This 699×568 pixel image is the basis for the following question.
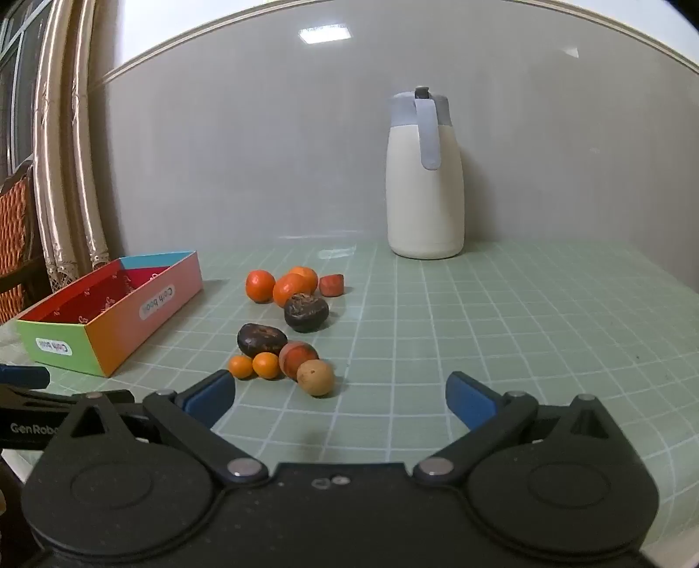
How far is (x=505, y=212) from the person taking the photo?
0.558 metres

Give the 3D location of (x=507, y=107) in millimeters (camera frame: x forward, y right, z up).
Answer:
(480, 312, 355)

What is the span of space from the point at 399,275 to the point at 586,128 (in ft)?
1.694

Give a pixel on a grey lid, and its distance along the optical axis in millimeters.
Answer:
(404, 111), 425 millimeters

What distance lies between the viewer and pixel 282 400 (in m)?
0.224

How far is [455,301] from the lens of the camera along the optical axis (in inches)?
13.77

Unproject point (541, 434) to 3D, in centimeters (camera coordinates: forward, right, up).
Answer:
(7.5, 5.7, -4.0)

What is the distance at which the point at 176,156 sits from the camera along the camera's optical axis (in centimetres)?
64.0

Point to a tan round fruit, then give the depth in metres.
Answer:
(315, 377), 0.214 metres

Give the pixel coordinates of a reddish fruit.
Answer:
[297, 355]

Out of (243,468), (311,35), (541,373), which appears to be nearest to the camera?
(243,468)

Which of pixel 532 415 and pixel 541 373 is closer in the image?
pixel 532 415

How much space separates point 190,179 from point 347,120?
14.92 inches

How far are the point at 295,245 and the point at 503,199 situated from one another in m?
0.416

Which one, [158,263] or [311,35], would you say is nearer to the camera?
[158,263]

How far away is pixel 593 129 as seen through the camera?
1.460ft

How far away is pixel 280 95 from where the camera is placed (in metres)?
0.553

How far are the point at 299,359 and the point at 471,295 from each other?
0.229 m

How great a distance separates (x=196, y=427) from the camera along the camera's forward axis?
0.069 m

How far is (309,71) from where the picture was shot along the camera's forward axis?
52.6 cm
